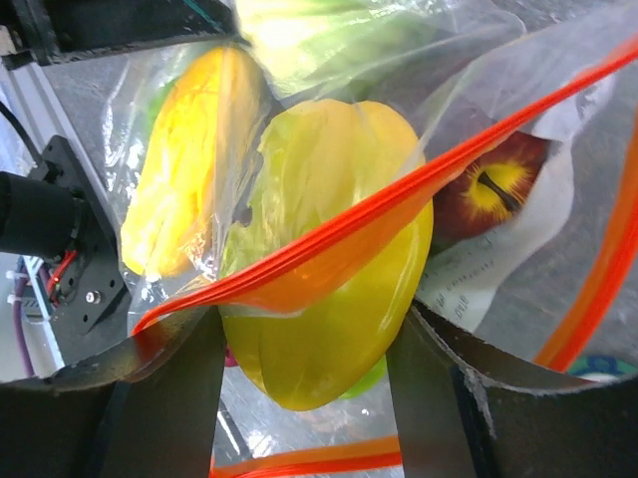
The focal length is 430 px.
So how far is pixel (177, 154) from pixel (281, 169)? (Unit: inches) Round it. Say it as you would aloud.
Three inches

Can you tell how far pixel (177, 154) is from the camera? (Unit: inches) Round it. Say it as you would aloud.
Eight inches

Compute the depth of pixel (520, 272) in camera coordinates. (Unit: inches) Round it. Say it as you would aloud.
Eight inches

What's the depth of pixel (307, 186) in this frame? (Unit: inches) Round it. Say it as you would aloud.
Five inches

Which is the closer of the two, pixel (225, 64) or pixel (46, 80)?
Pixel (225, 64)

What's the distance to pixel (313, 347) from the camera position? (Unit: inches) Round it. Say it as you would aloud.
Five inches

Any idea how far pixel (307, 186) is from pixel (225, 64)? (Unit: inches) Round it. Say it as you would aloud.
Four inches

